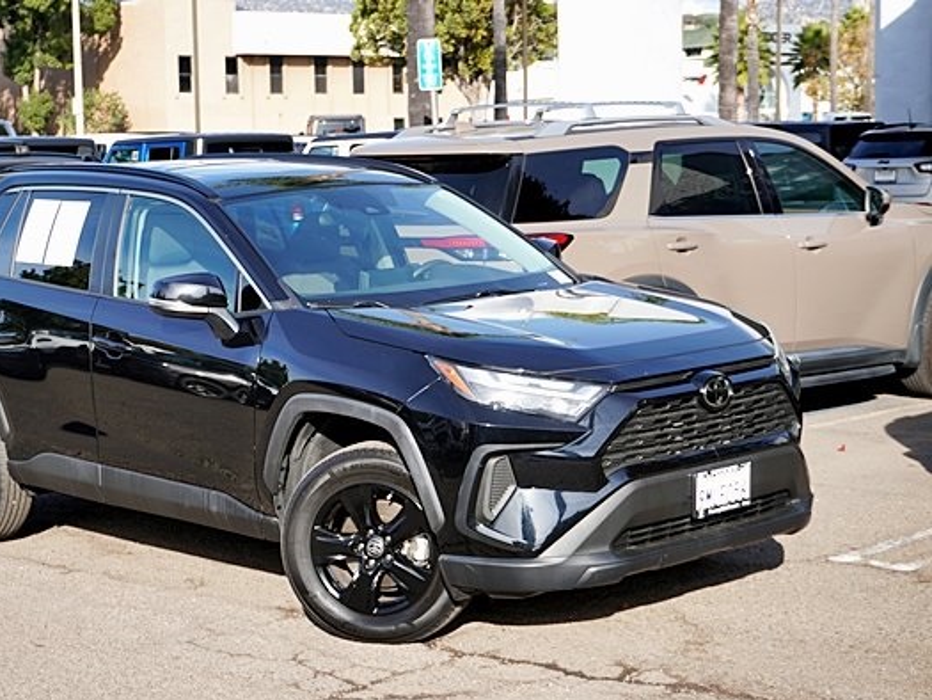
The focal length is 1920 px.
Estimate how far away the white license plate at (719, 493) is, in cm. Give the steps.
Edge pixels: (694, 490), (751, 490)
True size ≈ 19.9 cm
Apparent size = 751 - 694 = 57 px
Distance = focal length · true size / apparent size = 1920 · 19.9 / 57 = 670.3 cm
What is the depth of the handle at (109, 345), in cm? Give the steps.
Edge pixels: (93, 346), (130, 346)
True size ≈ 15.1 cm
Apparent size = 130 - 93 = 37 px
Distance = focal length · true size / apparent size = 1920 · 15.1 / 37 = 783.6 cm
